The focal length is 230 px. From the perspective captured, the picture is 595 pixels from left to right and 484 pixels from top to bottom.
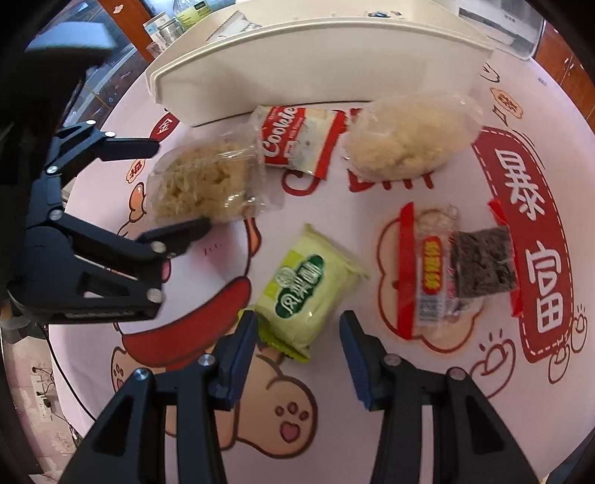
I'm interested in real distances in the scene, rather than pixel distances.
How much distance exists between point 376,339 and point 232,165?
13.1 cm

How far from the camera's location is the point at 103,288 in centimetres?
7.1

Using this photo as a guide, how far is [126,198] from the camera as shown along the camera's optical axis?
20.8 cm

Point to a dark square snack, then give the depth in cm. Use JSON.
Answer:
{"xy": [458, 265], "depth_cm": 10.5}

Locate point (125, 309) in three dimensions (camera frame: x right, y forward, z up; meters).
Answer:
(-0.073, 0.074, -0.027)

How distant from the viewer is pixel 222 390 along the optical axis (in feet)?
0.207

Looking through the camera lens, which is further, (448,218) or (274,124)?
(274,124)

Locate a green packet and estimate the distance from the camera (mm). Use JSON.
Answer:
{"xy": [309, 295], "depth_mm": 117}

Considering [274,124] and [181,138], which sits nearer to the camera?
[274,124]

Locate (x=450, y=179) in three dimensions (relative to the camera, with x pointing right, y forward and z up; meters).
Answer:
(0.112, 0.137, 0.048)

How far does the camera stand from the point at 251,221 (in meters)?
0.158

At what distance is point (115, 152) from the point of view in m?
0.122

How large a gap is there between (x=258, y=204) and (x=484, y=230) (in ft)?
0.477

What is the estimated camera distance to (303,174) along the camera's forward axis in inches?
6.35

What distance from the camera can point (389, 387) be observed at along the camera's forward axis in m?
0.062

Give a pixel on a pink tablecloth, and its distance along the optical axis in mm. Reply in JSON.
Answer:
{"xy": [347, 429], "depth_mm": 102}

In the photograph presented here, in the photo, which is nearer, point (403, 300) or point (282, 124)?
point (403, 300)

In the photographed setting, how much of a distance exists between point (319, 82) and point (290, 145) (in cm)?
6.8

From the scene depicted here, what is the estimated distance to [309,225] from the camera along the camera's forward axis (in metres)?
0.147

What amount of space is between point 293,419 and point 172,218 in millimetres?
160
